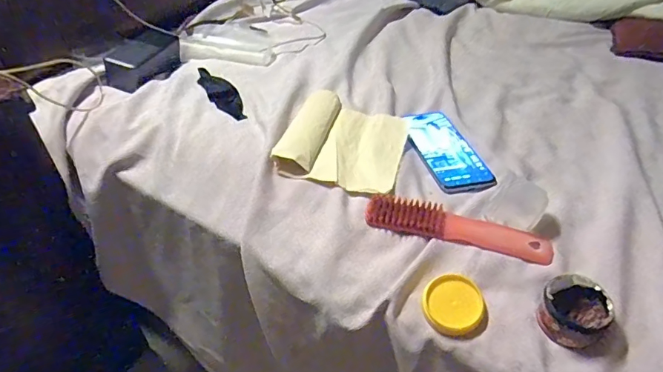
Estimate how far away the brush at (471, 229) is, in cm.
47.6
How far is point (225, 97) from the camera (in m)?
0.636
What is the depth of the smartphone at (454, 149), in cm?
59.2
